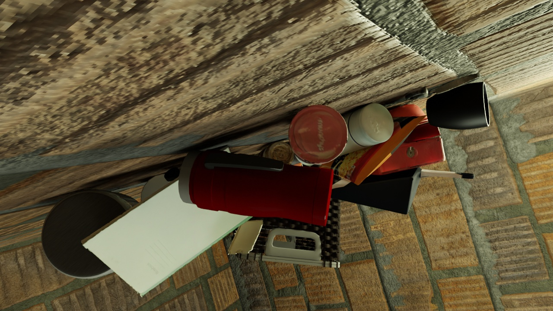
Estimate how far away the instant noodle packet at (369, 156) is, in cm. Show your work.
Opposite edges: (330, 168), (425, 115)
Real span across the view ≈ 20.4 cm
Span in pixels = √((425 - 330)² + (168 - 115)²) = 109 px
Focal length ≈ 400 px
Depth = focal length × real span / span in pixels = 400 × 20.4 / 109 = 74.9 cm
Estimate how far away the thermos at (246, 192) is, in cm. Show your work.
Opposite edges: (178, 176), (330, 196)
Real span across the view ≈ 20.6 cm
Span in pixels = √((330 - 178)² + (196 - 176)²) = 153 px
Depth = focal length × real span / span in pixels = 400 × 20.6 / 153 = 53.9 cm
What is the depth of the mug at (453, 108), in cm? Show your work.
Opposite edges: (426, 105), (488, 105)
Real span across the view ≈ 12.0 cm
Span in pixels = 488 - 426 = 62 px
Depth = focal length × real span / span in pixels = 400 × 12.0 / 62 = 77.4 cm
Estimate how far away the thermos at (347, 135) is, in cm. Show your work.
Opposite edges: (290, 144), (389, 111)
Real span across the view ≈ 19.1 cm
Span in pixels = √((389 - 290)² + (144 - 111)²) = 104 px
Depth = focal length × real span / span in pixels = 400 × 19.1 / 104 = 73.5 cm
